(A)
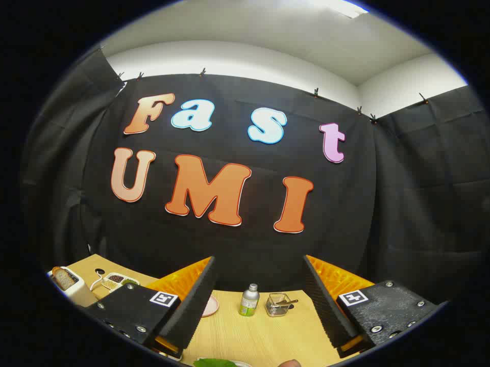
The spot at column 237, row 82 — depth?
895mm.
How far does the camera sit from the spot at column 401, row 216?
607mm.
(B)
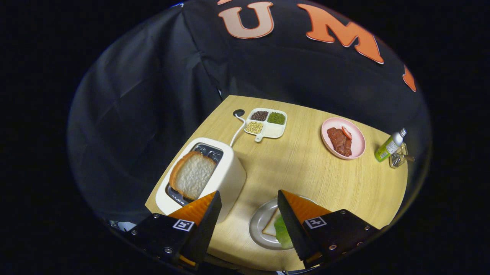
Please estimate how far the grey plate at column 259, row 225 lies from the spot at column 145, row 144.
823mm.
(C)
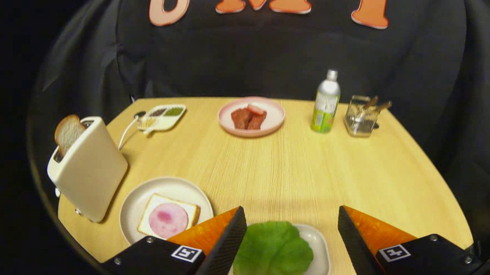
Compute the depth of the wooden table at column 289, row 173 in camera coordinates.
344mm.
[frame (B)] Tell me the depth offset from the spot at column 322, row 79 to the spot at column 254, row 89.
312mm.
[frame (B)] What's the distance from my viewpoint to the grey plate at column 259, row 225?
256mm.
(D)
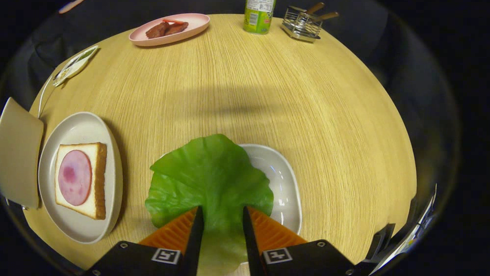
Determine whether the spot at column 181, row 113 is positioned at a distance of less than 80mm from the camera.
No.
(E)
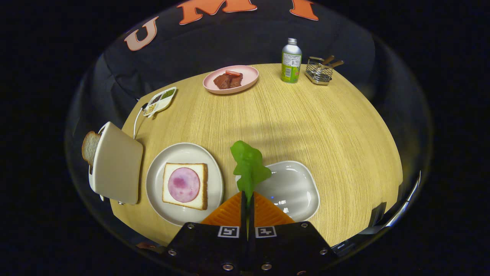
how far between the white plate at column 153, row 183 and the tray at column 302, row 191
318mm.
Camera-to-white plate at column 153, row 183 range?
216mm.
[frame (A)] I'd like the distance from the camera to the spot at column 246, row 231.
720mm.
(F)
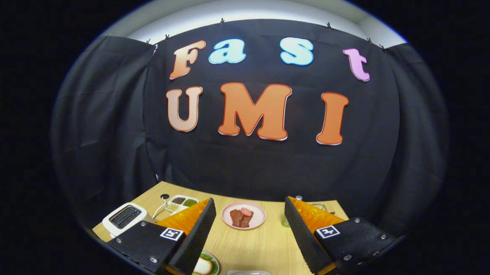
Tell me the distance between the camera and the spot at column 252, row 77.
660mm.
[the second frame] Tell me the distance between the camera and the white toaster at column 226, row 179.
216mm.
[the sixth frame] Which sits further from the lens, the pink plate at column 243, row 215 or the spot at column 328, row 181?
The spot at column 328, row 181.
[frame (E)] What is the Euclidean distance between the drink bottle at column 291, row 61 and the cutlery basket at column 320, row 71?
123mm.
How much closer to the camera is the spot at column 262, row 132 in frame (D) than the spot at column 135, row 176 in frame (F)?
631mm.
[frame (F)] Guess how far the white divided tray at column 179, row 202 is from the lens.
575mm.
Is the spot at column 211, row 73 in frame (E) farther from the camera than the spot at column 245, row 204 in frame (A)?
No.
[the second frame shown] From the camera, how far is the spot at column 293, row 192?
315mm.
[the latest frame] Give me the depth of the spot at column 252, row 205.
598mm.
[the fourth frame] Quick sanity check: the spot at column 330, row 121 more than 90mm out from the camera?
Yes.
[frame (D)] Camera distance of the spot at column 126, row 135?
163mm.
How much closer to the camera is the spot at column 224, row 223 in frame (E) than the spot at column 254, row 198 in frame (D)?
65mm.
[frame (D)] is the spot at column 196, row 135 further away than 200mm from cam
No.
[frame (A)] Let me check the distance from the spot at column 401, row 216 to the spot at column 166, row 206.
1234mm.
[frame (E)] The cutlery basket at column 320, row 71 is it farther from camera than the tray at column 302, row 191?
Yes.
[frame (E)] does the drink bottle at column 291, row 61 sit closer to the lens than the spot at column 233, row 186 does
No.
